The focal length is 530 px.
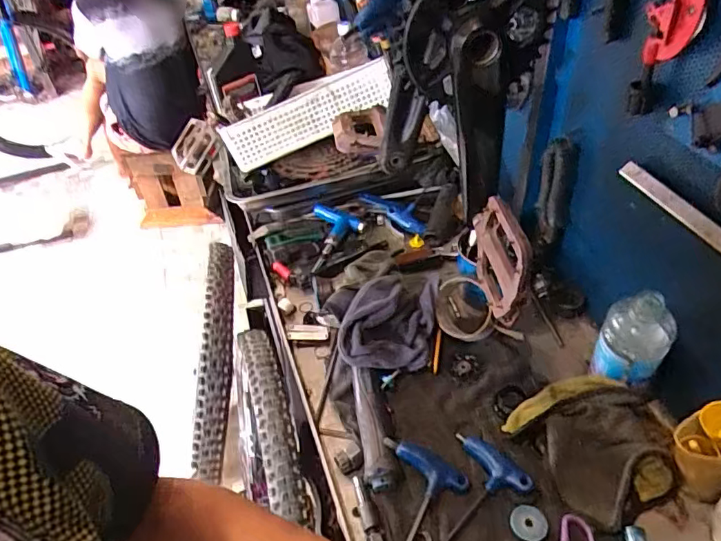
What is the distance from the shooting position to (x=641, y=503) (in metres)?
0.567

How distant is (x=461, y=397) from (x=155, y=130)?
5.607 feet

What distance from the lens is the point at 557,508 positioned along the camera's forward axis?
1.883ft

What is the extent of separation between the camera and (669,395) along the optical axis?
2.014ft

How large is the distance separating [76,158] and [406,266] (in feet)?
7.126

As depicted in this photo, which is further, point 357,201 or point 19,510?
point 357,201

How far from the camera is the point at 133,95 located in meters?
1.936

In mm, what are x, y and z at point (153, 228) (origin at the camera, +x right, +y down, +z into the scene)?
(-956, -193, 2435)

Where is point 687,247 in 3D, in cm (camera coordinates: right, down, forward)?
(34.0, -2.4, 54.9)

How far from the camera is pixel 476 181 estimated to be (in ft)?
1.724

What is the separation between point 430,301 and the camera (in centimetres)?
73.0

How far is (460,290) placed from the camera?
802 millimetres

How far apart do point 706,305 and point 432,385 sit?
0.327 meters

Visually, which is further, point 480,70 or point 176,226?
point 176,226

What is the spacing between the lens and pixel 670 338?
585 mm

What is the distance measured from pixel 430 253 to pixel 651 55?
1.470 feet

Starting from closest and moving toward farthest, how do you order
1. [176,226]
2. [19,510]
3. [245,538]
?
[19,510] → [245,538] → [176,226]

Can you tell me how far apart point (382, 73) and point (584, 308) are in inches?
19.95

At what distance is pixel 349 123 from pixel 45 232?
2.506 m

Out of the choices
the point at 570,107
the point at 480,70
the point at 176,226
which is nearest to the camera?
the point at 480,70

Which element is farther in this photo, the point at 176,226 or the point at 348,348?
the point at 176,226

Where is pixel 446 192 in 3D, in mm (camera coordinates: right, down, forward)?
(158, -144, 973)

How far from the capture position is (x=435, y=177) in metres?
0.963
